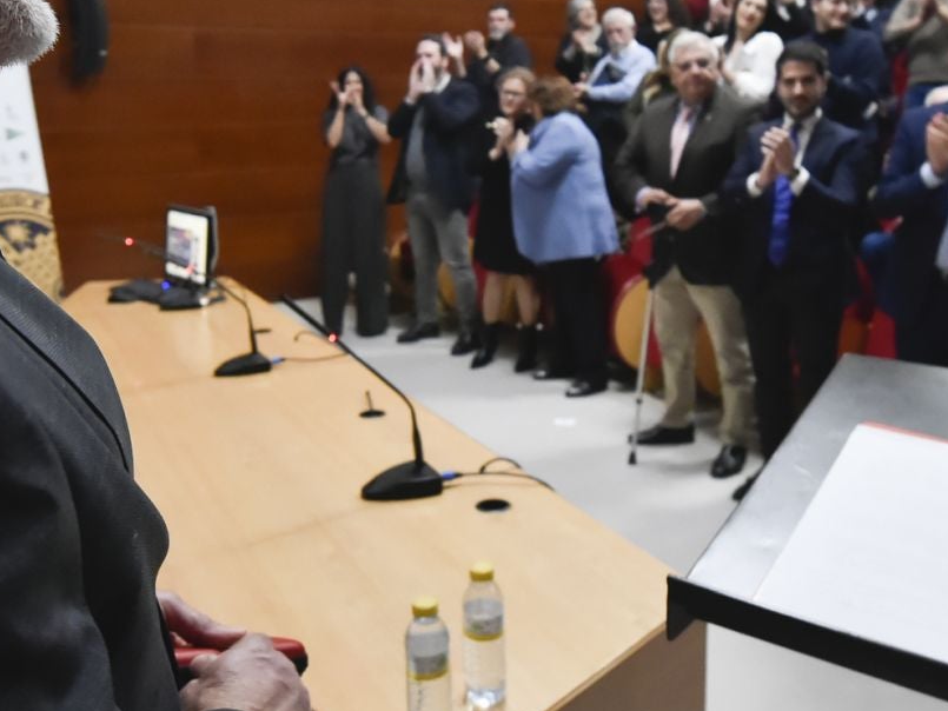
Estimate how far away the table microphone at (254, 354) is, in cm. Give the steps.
Edge pixels: (236, 285), (221, 378)
Real size parallel to the image plane ≈ 25.5 cm
Size in the image = √((236 - 221)² + (378 - 285)²) = 94 px
Focal length ≈ 1030 px
Distance from the camera = focal length × real size / size in the image = 1030 × 25.5 / 94 = 279.4 cm
